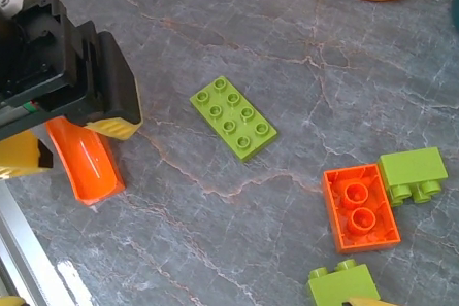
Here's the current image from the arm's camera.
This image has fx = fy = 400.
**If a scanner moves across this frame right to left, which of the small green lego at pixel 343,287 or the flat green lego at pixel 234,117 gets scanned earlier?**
the small green lego

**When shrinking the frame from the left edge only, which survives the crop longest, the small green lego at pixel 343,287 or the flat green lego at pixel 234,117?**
the small green lego

